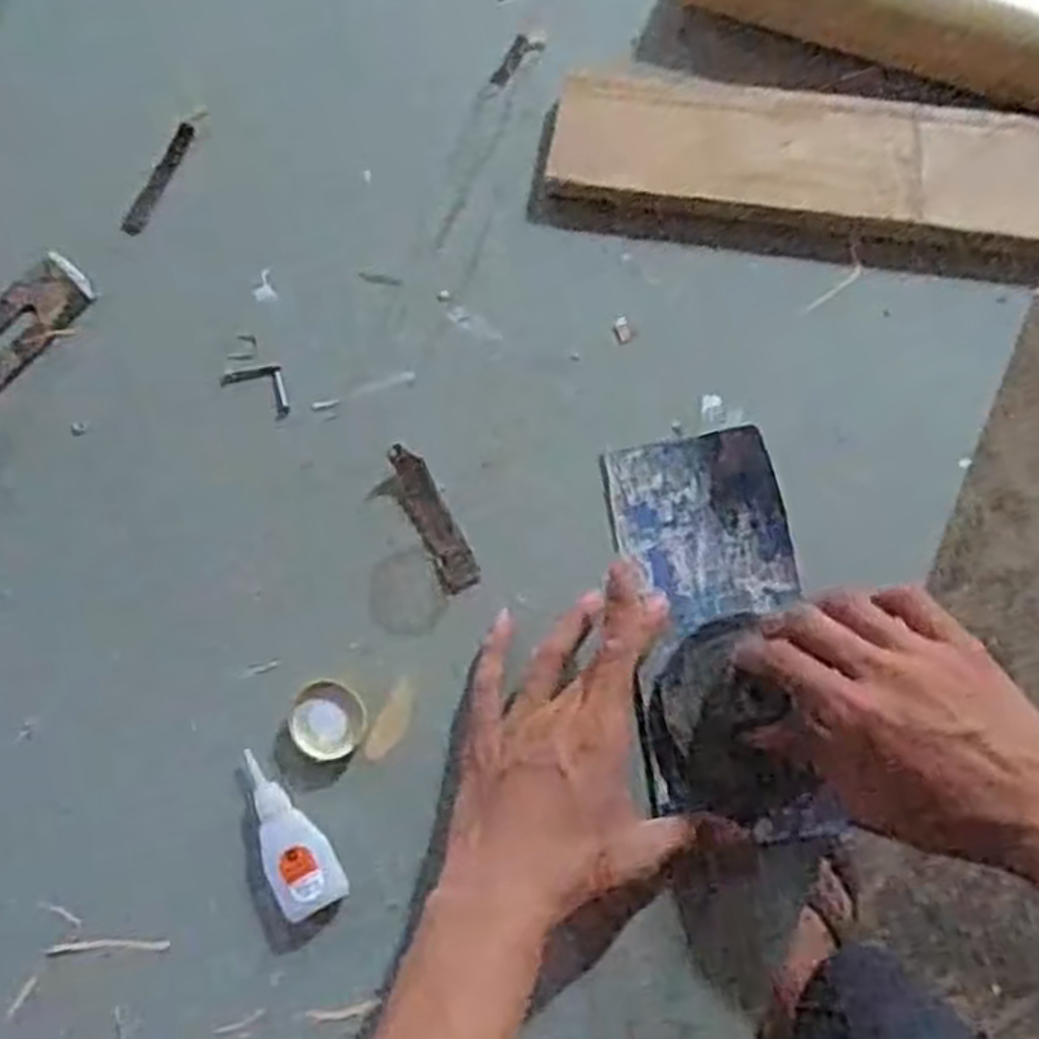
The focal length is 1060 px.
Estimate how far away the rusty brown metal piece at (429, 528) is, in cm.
56.1
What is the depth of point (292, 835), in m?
0.510
